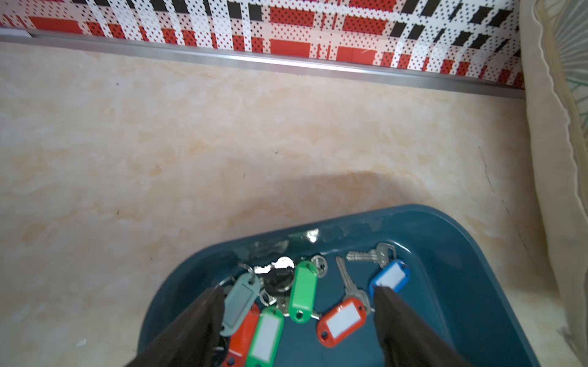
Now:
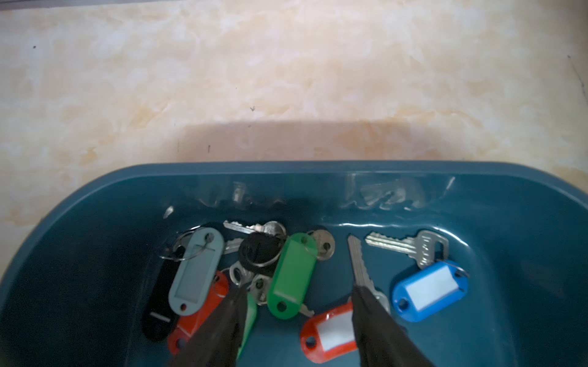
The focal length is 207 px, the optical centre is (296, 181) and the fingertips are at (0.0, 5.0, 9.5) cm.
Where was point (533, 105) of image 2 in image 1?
[456, 174]
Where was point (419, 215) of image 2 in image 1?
[375, 235]
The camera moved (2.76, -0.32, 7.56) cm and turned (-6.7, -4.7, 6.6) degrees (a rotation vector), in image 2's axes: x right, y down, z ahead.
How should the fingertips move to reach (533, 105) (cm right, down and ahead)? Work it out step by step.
Match in image 1: (456, 174)
Lens distortion: small
Corrected for the turn = (456, 174) rotated by (6.7, 4.7, -6.6) degrees = (485, 127)
Disparity in x = 485 - 533 = -48 px
Pixels from centre = 485 - 296 = 189 px
Depth = (focal length · move right - pixels from centre · move ahead) / disparity = (207 · 2.76 - 189 · 7.56) / (-48) = (571.32 - 1428.84) / (-48) = -857.52 / (-48) = 17.9 cm
Right of the camera ≈ 20.6 cm
Down from the camera ≈ -6.2 cm
From the fingertips = (right, down, depth) - fingertips = (20.6, -6.2, 17.9) - (0.0, 5.0, 9.5) = (20.6, -11.2, 8.4) cm
Is that point where the fingertips would close? no
